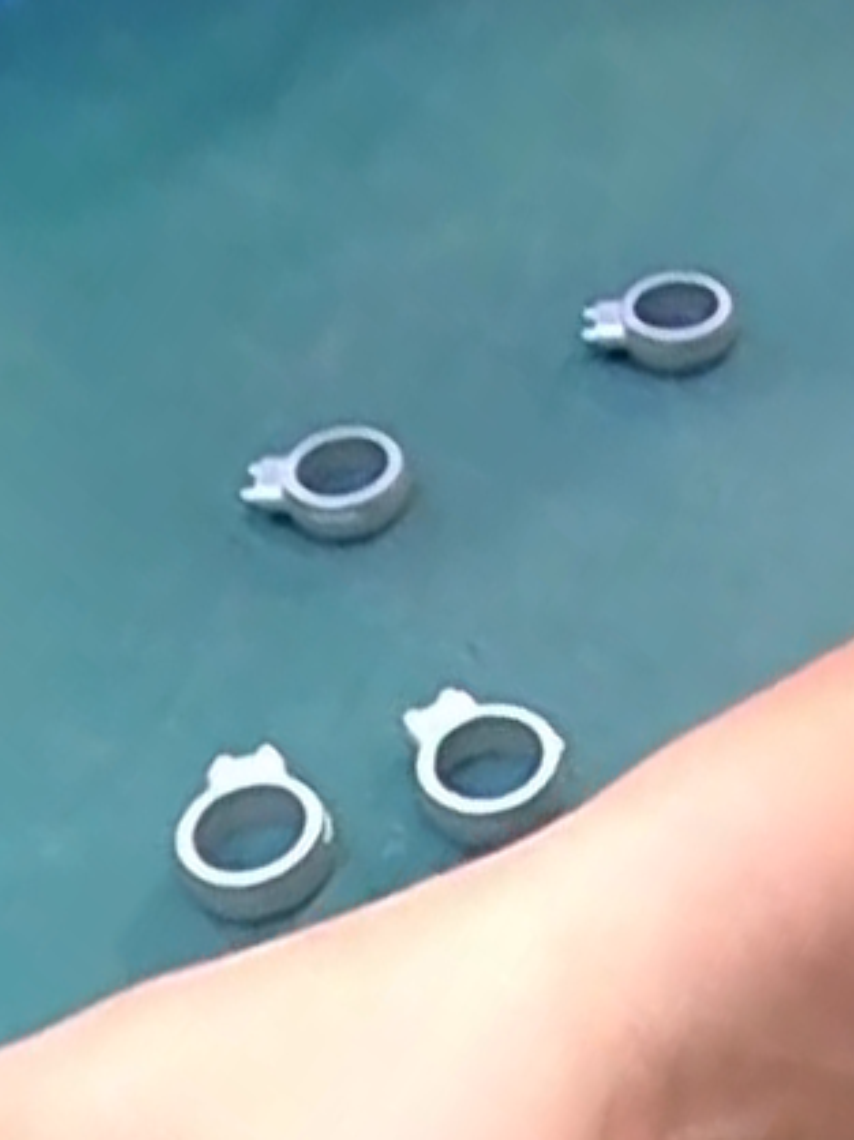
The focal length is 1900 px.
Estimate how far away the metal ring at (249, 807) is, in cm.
33.5
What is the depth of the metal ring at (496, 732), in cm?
34.1
